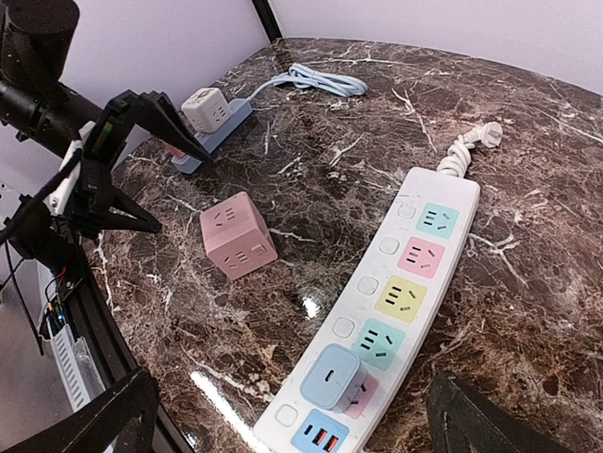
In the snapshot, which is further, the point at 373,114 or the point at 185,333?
the point at 373,114

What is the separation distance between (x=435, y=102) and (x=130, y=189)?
1.799 ft

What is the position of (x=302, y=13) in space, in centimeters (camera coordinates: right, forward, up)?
(2.6, 70.5, 54.7)

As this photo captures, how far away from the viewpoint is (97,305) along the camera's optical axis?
404 millimetres

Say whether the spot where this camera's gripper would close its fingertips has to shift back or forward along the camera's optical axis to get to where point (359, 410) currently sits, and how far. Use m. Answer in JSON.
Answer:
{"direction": "forward", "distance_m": 0.112}

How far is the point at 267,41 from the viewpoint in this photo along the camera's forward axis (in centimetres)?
84.3

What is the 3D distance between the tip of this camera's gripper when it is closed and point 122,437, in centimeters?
5.7

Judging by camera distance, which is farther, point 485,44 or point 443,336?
point 485,44

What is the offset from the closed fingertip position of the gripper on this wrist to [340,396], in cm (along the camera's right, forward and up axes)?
(2.9, 8.7, -5.3)

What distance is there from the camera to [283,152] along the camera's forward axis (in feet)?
1.507

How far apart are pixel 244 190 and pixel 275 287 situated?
6.44 inches

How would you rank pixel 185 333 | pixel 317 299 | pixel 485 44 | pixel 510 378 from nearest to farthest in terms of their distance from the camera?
pixel 510 378 → pixel 317 299 → pixel 185 333 → pixel 485 44

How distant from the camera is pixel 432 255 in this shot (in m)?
0.258

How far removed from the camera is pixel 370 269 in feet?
0.894

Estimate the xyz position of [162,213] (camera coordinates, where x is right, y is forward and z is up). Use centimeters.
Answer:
(-20.2, 47.3, 2.1)

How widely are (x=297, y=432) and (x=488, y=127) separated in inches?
14.63

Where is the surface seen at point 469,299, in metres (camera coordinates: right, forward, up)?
(0.156, 0.252, -0.064)

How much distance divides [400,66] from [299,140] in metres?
0.246

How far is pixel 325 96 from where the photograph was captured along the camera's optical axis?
51.6 centimetres

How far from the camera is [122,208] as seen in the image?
0.293 meters

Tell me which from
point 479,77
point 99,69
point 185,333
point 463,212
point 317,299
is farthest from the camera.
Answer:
point 99,69

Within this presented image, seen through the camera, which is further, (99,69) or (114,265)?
(99,69)

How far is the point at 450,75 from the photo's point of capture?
0.450 m

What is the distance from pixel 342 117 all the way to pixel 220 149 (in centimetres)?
20.8

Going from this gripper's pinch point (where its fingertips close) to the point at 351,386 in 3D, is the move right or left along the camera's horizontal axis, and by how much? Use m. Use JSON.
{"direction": "right", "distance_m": 0.038}

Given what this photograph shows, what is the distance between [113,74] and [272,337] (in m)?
0.662

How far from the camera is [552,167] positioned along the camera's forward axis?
29.1 cm
